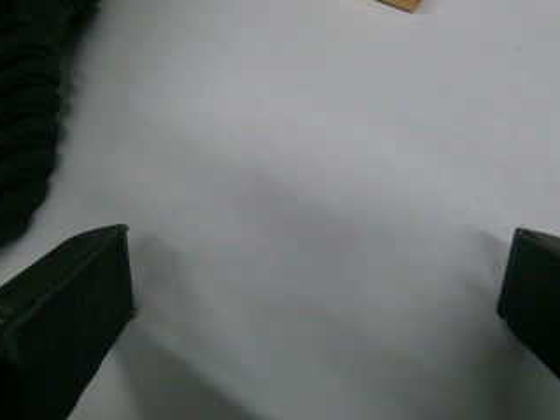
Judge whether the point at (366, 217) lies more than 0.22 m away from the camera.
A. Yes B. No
B. No
